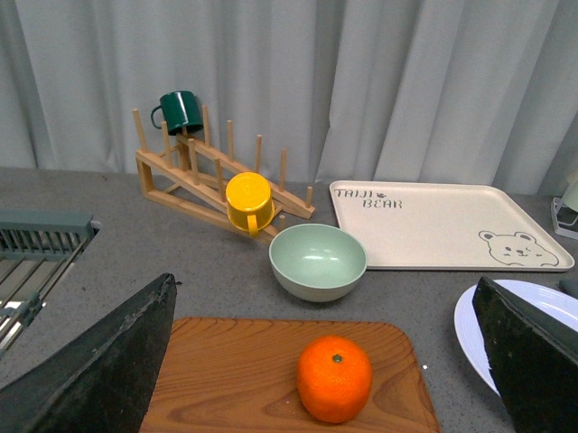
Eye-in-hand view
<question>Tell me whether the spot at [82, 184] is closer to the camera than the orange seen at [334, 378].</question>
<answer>No</answer>
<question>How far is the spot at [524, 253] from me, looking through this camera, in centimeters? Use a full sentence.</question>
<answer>The z-distance from the camera to the spot at [524, 253] is 62.2 cm.</answer>
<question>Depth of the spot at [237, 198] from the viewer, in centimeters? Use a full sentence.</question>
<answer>The range from the camera to the spot at [237, 198] is 52.4 cm.</answer>
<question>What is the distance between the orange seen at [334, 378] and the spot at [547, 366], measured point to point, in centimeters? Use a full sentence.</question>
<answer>The distance of the orange seen at [334, 378] from the spot at [547, 366] is about 27.0 cm.</answer>
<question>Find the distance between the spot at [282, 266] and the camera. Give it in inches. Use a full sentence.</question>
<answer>Relative to the camera, the spot at [282, 266] sits at a depth of 20.2 in.</answer>
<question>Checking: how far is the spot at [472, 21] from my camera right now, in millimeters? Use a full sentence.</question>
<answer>From the lens, the spot at [472, 21] is about 610 mm away.</answer>
